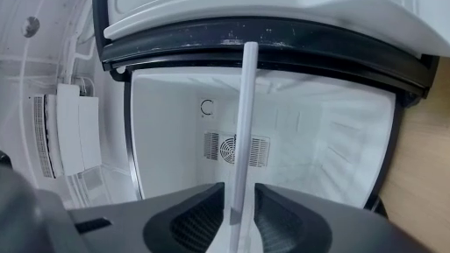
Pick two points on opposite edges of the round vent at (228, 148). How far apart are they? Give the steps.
Physical span ≈ 7.3 cm
Endpoints: (228, 138), (228, 162)
Span in pixels = 162 − 138 = 24 px
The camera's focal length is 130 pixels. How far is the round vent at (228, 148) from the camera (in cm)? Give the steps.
Distance = focal length × physical span / span in pixels = 130 × 7.3 / 24 = 39.5 cm
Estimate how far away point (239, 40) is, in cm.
9.5
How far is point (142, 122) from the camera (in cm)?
21.1
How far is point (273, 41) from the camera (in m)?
0.09
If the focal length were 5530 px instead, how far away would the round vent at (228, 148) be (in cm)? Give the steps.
Distance = focal length × physical span / span in pixels = 5530 × 7.3 / 24 = 1682.0 cm
